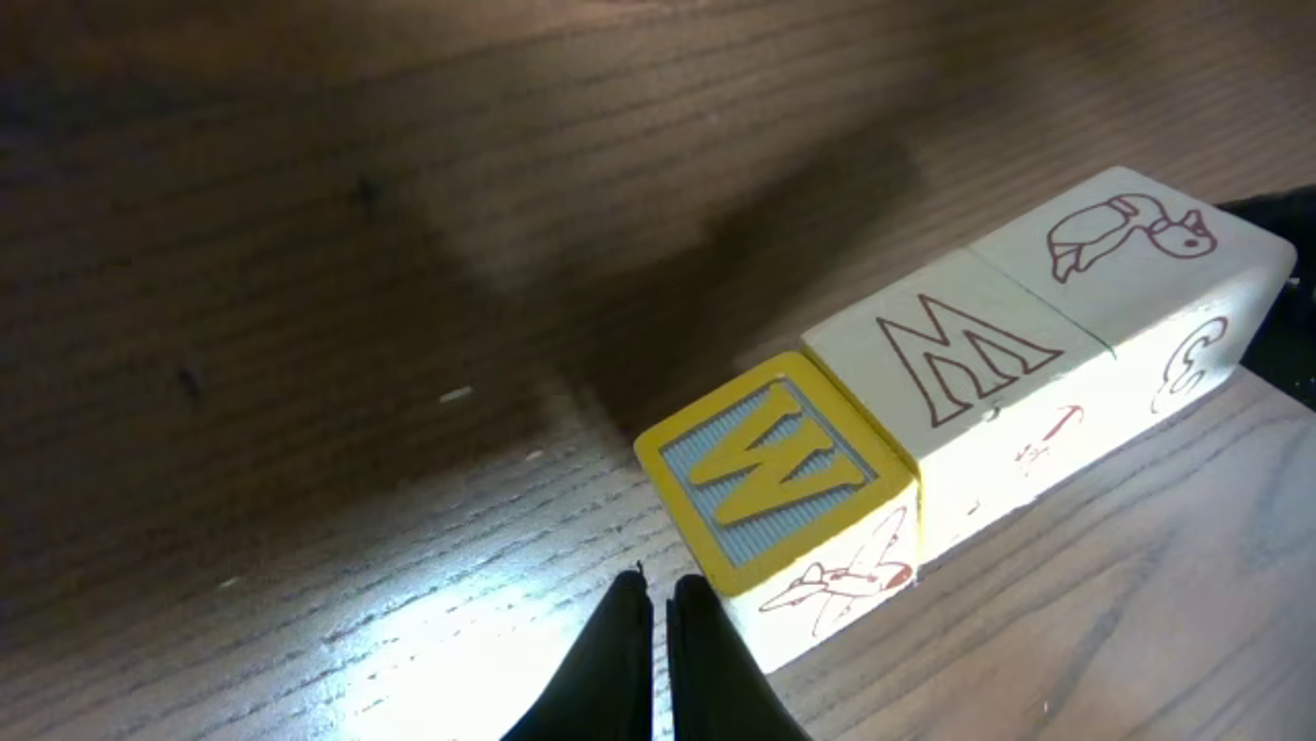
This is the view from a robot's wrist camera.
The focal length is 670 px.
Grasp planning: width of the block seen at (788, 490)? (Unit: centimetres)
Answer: 2.9
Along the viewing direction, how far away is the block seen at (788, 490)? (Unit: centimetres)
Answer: 8.7
